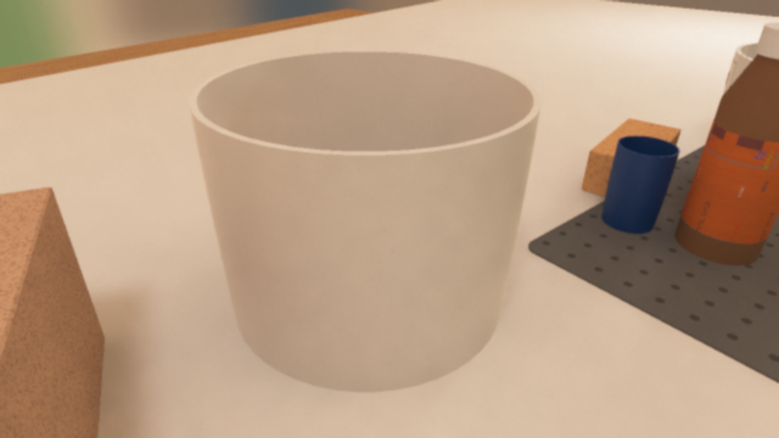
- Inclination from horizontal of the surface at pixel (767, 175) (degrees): 90
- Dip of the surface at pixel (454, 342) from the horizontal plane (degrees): 88
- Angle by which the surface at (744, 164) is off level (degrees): 90
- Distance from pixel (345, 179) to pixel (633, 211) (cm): 22.6
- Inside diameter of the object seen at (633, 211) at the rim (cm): 3.3
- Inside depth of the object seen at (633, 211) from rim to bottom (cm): 4.5
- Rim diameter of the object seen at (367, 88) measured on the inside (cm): 14.0
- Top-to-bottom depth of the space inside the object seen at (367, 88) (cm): 10.4
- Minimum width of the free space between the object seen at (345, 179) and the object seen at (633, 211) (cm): 9.3
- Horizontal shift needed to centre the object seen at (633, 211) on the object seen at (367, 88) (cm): 18.2
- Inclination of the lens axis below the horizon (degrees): 30
